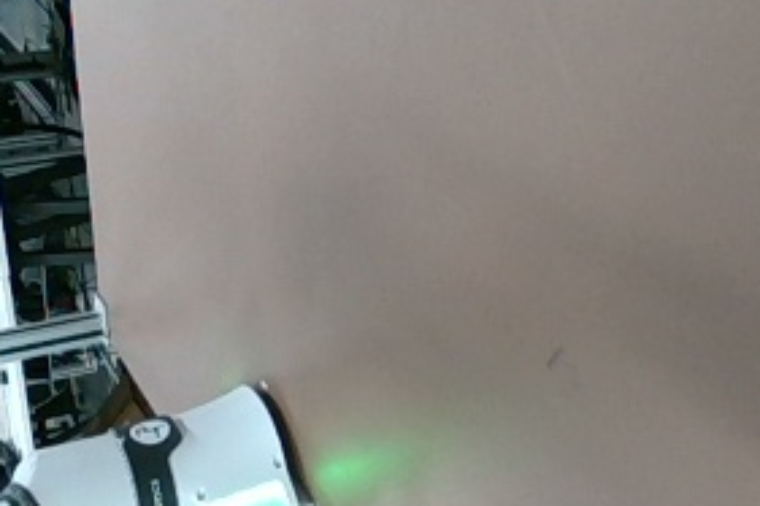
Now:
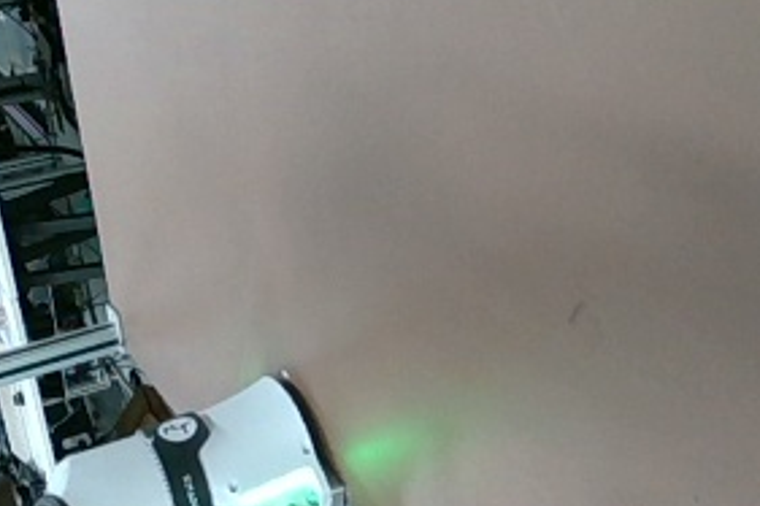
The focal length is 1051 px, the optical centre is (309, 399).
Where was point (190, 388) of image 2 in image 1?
[169, 388]
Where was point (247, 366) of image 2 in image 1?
[226, 373]
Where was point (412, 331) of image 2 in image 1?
[391, 356]
